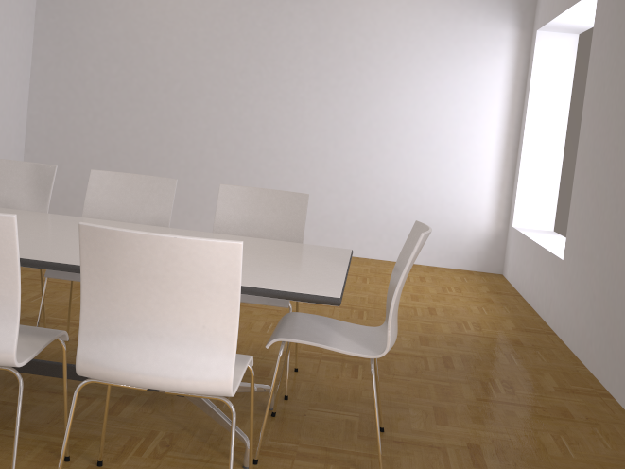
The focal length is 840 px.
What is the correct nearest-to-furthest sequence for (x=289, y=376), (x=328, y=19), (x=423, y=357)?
(x=289, y=376), (x=423, y=357), (x=328, y=19)

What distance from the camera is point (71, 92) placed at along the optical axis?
883 centimetres

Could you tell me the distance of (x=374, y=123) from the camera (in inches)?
339

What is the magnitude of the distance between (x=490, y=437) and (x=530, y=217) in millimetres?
4929

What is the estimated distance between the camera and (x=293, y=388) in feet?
13.5

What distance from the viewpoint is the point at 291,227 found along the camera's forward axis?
4.32 metres

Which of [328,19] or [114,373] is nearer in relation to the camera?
[114,373]

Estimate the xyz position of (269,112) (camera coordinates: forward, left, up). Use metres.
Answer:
(8.68, 0.45, 1.28)

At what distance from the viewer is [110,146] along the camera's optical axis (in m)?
8.86

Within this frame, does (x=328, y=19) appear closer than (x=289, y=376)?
No

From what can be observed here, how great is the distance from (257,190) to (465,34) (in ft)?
15.7

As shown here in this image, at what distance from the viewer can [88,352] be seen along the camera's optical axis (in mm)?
2468

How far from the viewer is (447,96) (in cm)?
852

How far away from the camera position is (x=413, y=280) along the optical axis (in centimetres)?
771

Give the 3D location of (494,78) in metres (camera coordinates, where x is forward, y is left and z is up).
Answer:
(8.47, -1.84, 1.57)

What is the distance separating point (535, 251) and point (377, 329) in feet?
12.9

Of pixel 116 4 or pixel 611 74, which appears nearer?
pixel 611 74

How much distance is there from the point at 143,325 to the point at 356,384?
2.08 meters

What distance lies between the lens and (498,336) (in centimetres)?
579

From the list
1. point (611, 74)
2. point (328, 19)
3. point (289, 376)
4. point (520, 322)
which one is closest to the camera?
point (289, 376)

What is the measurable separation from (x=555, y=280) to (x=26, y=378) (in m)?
3.96

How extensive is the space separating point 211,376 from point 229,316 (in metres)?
0.19

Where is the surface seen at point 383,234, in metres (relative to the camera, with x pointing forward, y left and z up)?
(8.74, -0.73, 0.00)
